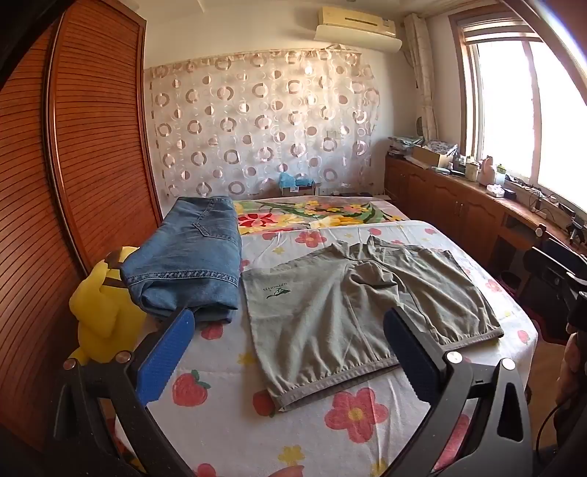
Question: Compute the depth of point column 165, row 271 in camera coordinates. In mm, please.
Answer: 238mm

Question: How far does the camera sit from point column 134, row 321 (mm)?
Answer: 395mm

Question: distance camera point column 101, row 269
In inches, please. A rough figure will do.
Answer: 17in

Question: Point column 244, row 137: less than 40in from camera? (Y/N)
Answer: N

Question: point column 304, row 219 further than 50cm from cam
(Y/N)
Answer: Y

